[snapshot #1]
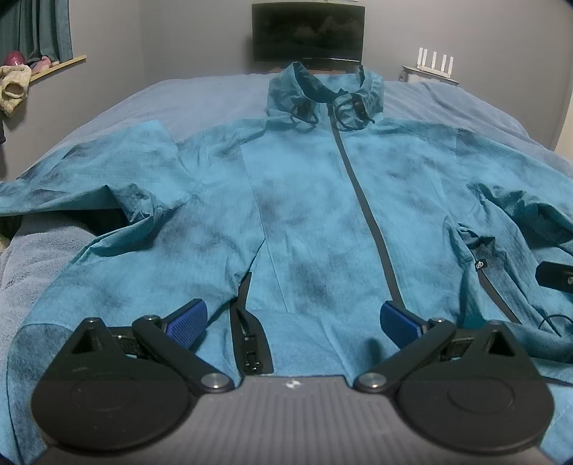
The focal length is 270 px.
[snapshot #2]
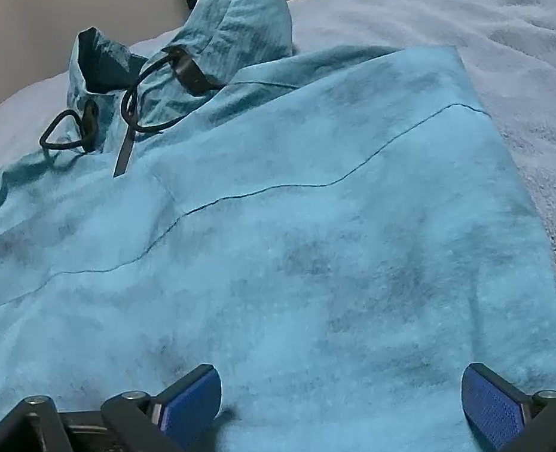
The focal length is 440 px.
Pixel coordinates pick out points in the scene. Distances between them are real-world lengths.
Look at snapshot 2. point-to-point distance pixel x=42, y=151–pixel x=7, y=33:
220.2 centimetres
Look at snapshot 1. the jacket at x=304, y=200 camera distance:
37.7 centimetres
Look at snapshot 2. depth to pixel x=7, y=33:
195.6 centimetres
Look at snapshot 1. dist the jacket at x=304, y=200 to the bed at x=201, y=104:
55.1 centimetres
